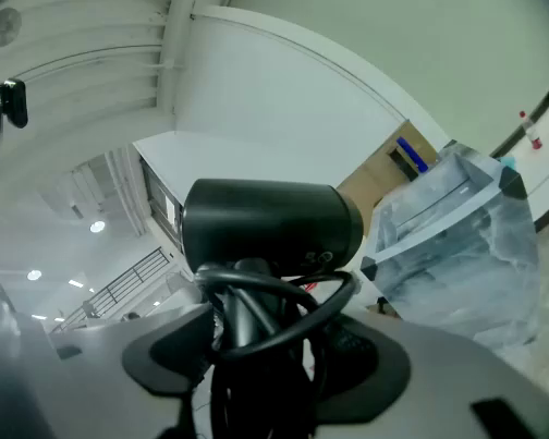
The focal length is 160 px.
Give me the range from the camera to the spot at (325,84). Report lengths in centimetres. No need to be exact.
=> 68 cm.
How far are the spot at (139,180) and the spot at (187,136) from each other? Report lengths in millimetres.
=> 3187 mm.
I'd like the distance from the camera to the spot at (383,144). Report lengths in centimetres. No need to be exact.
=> 68 cm.
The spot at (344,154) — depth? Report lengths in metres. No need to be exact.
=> 0.83 m.
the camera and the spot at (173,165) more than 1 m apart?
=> Yep.
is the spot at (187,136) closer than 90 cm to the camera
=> Nope.
